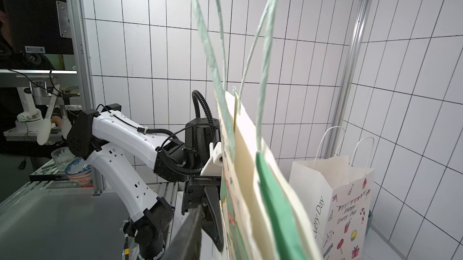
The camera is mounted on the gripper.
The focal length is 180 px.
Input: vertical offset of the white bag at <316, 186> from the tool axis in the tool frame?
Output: 27.1 cm down.
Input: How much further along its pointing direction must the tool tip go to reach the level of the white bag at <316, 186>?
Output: 27.4 cm.
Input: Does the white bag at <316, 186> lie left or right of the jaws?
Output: Right.
